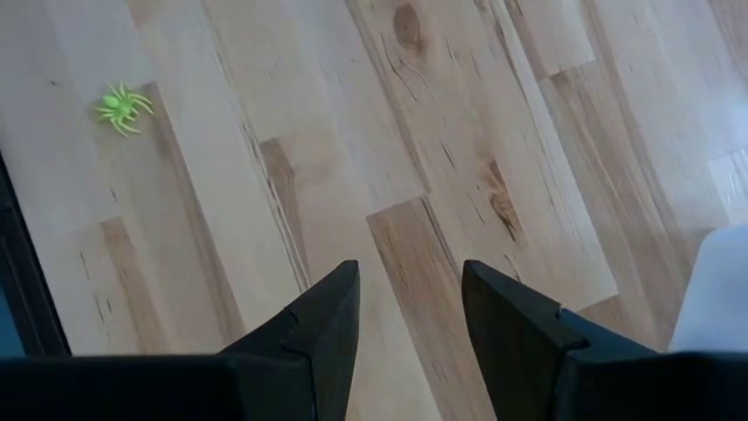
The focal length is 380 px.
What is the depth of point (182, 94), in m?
0.225
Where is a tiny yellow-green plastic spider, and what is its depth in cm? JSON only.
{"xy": [120, 101], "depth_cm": 22.2}
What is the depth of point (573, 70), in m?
0.243
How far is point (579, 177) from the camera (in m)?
0.239
